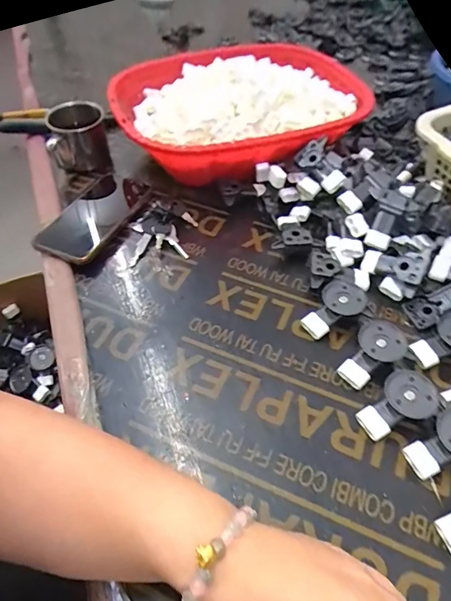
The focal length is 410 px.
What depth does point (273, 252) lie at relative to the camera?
1.621ft

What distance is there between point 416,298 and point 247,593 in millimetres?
336

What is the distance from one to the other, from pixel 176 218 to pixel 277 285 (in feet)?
0.506

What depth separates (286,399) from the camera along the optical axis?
383mm

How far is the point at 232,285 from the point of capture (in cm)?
46.4

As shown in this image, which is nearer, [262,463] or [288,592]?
[288,592]

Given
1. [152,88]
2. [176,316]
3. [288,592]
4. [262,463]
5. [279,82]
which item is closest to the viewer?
[288,592]

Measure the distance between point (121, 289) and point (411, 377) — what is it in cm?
30.6

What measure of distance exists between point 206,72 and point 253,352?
0.428 m

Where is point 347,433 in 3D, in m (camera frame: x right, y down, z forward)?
(0.106, 0.116, 0.360)

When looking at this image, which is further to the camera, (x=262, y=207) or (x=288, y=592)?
(x=262, y=207)

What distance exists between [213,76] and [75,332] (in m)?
0.415

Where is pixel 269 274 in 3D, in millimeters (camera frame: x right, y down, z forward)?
(51, -30, 478)

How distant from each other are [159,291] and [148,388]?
120 mm

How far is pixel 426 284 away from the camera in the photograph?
0.443 metres

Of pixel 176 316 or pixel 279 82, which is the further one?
pixel 279 82

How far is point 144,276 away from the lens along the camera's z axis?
47.4 cm

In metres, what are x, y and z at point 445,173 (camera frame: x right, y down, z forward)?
(0.259, -0.149, 0.486)

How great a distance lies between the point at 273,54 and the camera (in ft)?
2.115

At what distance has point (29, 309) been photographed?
0.737 meters

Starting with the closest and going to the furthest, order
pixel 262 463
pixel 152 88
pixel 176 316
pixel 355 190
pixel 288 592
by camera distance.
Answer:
pixel 288 592 < pixel 262 463 < pixel 176 316 < pixel 355 190 < pixel 152 88

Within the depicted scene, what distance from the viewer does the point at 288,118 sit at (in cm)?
53.5

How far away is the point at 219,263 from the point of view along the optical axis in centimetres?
48.3
